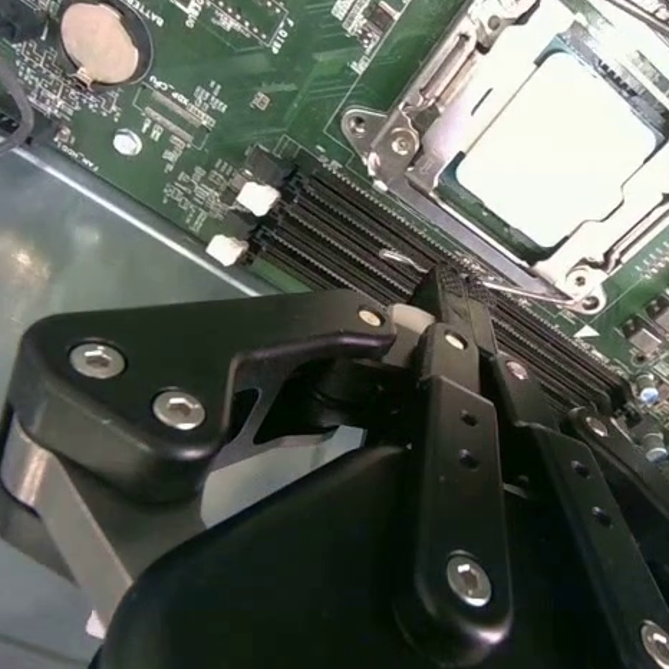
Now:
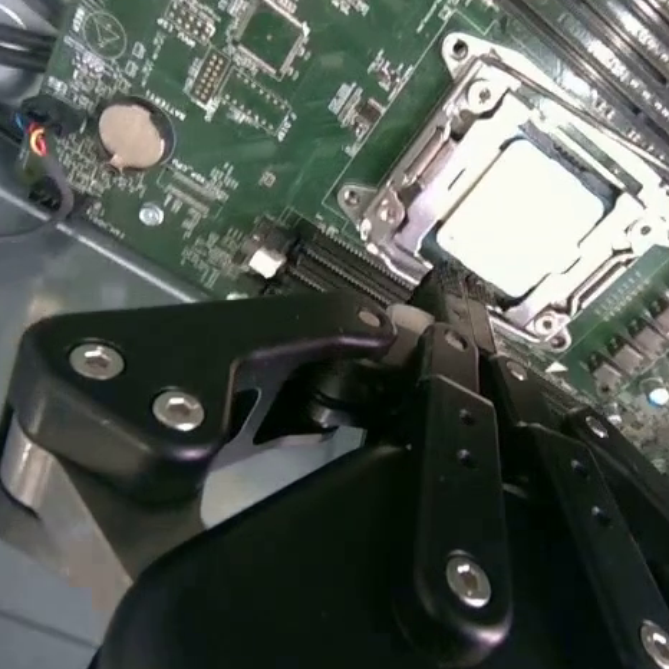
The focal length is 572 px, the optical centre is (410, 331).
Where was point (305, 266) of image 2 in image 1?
[303, 206]
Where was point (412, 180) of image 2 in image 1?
[429, 102]
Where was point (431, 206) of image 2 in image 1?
[451, 134]
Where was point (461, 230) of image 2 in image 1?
[485, 165]
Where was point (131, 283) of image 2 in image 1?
[107, 223]
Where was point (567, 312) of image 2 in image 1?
[604, 267]
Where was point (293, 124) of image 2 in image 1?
[290, 32]
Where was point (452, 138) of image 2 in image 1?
[478, 50]
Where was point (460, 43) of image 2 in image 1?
out of view
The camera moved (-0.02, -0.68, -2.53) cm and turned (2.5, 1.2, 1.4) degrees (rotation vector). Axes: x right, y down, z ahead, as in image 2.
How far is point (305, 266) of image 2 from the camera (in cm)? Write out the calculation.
In image 1: (303, 206)
Lens distortion: small
Corrected for the turn = (303, 206) rotated by (-2.5, -1.2, -1.4) degrees = (289, 234)
Disparity in y = 234 - 266 = -32 px
Pixels from centre = 234 - 331 = -97 px
Depth = (focal length · move down - pixels from centre · move ahead) / disparity = (572 · (-0.68) - (-97) · (-2.53)) / (-32) = (-388.96 - 245.41) / (-32) = -634.37 / (-32) = 19.8 cm
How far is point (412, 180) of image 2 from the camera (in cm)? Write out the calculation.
In image 1: (429, 102)
Lens distortion: small
Corrected for the turn = (429, 102) rotated by (-2.5, -1.2, -1.4) degrees = (412, 130)
Disparity in y = 130 - 180 = -50 px
Pixels from centre = 130 - 331 = -201 px
Depth = (focal length · move down - pixels from centre · move ahead) / disparity = (572 · (-0.68) - (-201) · (-2.53)) / (-50) = (-388.96 - 508.53) / (-50) = -897.49 / (-50) = 17.9 cm
